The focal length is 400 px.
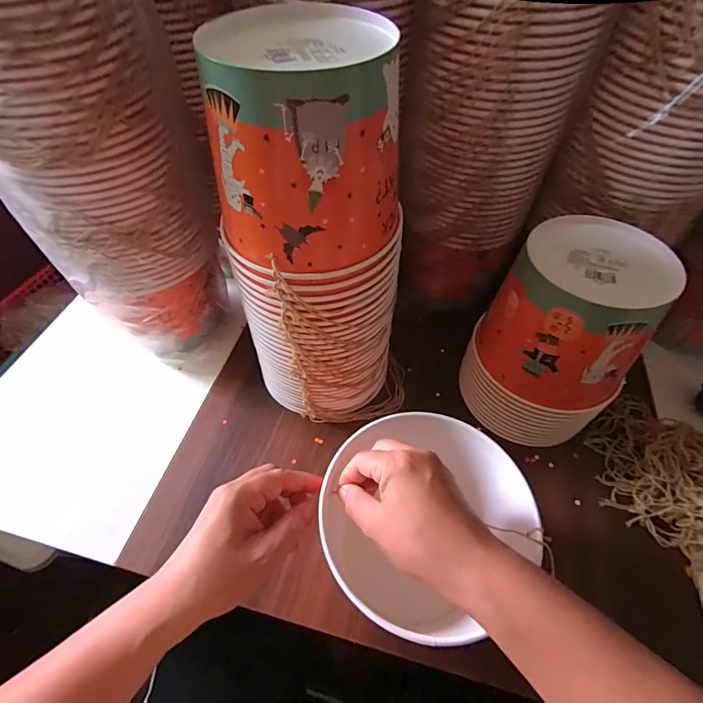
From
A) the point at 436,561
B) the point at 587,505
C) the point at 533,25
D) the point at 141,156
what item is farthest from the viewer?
the point at 587,505

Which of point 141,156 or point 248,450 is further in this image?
point 248,450

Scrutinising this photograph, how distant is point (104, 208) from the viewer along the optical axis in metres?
0.37

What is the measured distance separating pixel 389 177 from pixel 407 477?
0.715 feet

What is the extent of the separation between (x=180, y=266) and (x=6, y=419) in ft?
1.17

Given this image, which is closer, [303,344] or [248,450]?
[303,344]

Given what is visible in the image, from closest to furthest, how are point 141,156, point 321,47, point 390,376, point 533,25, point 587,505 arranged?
point 321,47 → point 533,25 → point 141,156 → point 587,505 → point 390,376

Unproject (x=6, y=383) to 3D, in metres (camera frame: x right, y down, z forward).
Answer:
(-0.473, 0.043, 0.537)

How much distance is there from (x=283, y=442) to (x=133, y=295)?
0.24 metres

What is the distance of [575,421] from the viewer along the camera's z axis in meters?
0.46

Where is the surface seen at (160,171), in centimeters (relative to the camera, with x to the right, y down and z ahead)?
(-18.4, -17.2, 37.9)

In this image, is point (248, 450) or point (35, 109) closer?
point (35, 109)

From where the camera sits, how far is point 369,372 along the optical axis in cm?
45.6

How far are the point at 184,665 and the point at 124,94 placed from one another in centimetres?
61.4

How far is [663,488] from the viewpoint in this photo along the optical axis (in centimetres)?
41.5

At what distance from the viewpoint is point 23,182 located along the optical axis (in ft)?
1.12

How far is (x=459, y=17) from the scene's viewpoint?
33.9cm

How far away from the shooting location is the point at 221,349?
1.842ft

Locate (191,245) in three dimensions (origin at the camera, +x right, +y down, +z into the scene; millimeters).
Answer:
(-182, -120, 448)

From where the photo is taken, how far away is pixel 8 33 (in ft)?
0.86

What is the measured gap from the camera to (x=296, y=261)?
30.5 cm

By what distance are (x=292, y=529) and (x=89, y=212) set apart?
33.8 centimetres

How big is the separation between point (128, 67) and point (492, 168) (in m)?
0.34
